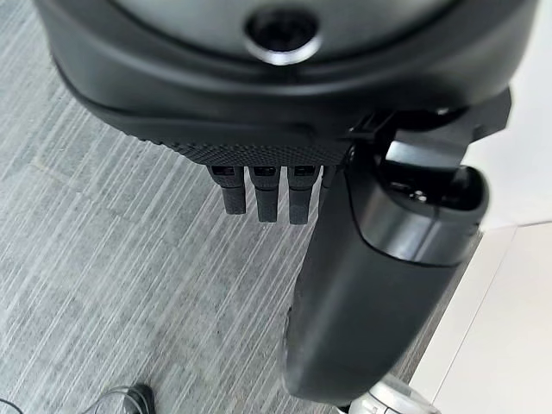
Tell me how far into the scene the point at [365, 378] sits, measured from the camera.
3.8 inches.
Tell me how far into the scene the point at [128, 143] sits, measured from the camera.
25.0 inches.
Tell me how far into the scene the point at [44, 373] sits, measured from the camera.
23.3 inches.
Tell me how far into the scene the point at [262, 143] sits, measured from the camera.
2.8 inches.
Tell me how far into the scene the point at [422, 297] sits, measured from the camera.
2.8 inches.
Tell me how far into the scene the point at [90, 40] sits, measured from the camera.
1.8 inches.
